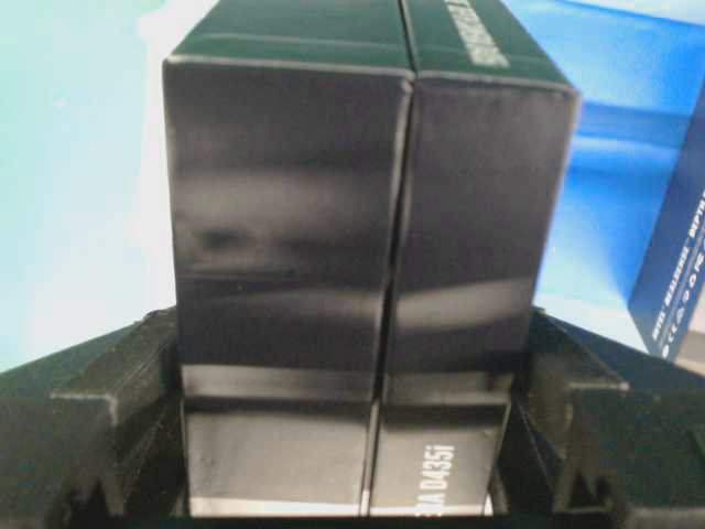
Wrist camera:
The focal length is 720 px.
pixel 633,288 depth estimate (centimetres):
41.8
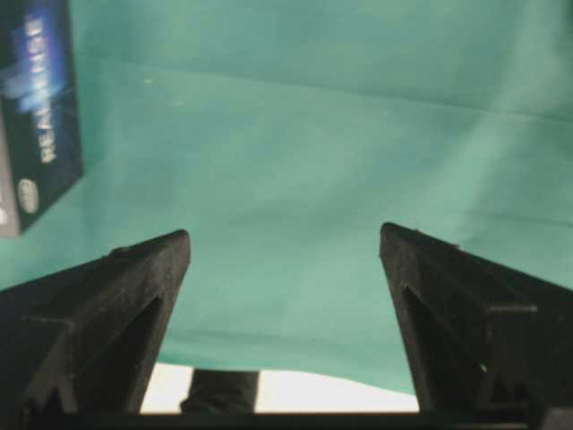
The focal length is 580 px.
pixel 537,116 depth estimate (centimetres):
34.7
